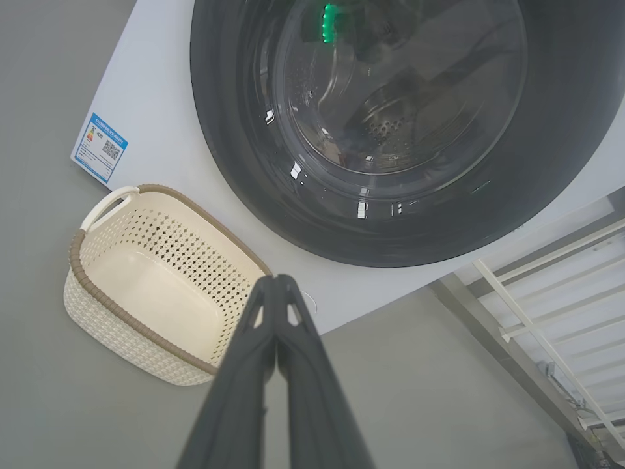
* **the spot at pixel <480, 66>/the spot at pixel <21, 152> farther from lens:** the spot at pixel <21, 152>
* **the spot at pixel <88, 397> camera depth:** 37 centimeters
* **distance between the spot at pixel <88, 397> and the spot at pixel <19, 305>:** 15 centimeters
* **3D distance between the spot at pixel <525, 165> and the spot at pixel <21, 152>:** 72 centimeters
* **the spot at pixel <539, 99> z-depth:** 35 centimeters
